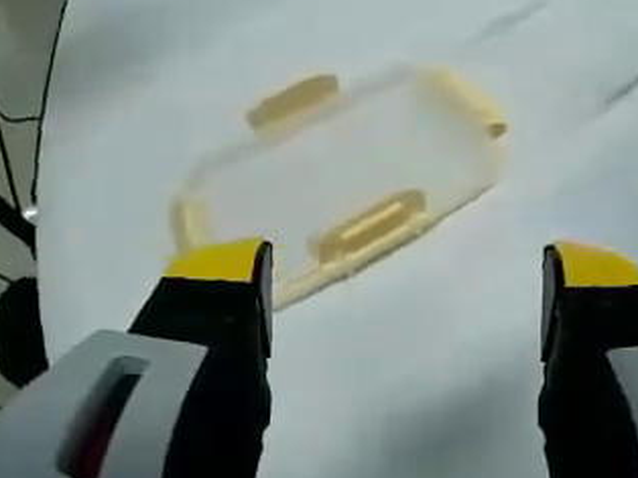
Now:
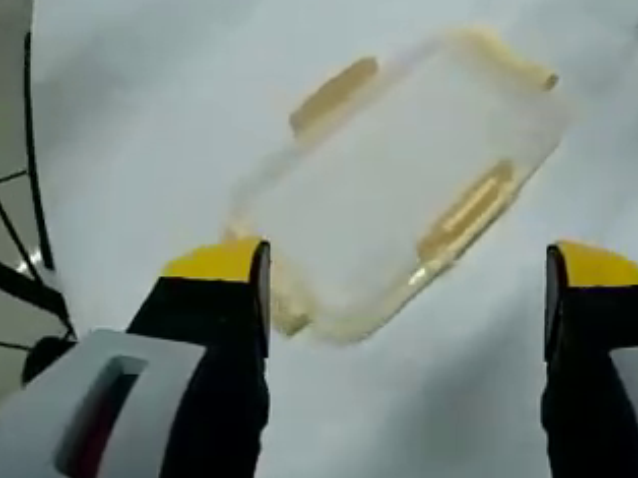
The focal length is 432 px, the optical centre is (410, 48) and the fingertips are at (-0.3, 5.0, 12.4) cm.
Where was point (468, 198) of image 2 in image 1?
[371, 214]
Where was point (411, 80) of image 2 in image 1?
[371, 104]
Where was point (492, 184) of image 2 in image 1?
[398, 208]
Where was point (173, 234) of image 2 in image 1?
[138, 195]
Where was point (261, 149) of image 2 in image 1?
[227, 137]
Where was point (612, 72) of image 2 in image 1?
[567, 131]
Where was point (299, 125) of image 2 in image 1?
[258, 122]
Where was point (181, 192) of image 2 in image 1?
[154, 160]
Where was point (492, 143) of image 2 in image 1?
[424, 174]
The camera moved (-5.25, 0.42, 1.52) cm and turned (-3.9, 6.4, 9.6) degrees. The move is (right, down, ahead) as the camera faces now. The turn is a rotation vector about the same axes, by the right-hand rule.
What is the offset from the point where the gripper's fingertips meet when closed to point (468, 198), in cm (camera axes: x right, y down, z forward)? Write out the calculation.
Same point in image 1: (371, 214)
Lens distortion: small
Corrected for the turn = (371, 214) rotated by (3.9, -6.4, -9.6) degrees = (349, 191)
Disparity in x = 349 - 468 = -119 px
Pixels from centre = 349 - 410 = -61 px
Depth = (focal length · move right - pixels from centre · move ahead) / disparity = (432 · (-5.25) - (-61) · 1.52) / (-119) = (-2268 - (-92.72)) / (-119) = -2175.28 / (-119) = 18.3 cm
Right of the camera ≈ 2.6 cm
Down from the camera ≈ 6.7 cm
Offset = (right, down, depth) - fingertips = (2.6, 6.7, 18.3) - (-0.3, 5.0, 12.4) = (2.9, 1.7, 5.9) cm
Would the fingertips close on that exact spot? no
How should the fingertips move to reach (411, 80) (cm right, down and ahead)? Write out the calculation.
Same point in image 1: (371, 104)
Lens distortion: small
Corrected for the turn = (371, 104) rotated by (3.9, -6.4, -9.6) degrees = (330, 85)
Disparity in x = 330 - 411 = -81 px
Pixels from centre = 330 - 410 = -80 px
Depth = (focal length · move right - pixels from centre · move ahead) / disparity = (432 · (-5.25) - (-80) · 1.52) / (-81) = (-2268 - (-121.6)) / (-81) = -2146.4 / (-81) = 26.5 cm
Right of the camera = (x - centre x) · depth / focal length = (411 - 410) · 26.5 / 432 = 0.1 cm
Down from the camera = (y - centre y) · depth / focal length = (80 - 48) · 26.5 / 432 = 2.0 cm
Offset = (right, down, depth) - fingertips = (0.1, 2.0, 26.5) - (-0.3, 5.0, 12.4) = (0.4, -3.0, 14.1) cm
Would the fingertips close on that exact spot? no
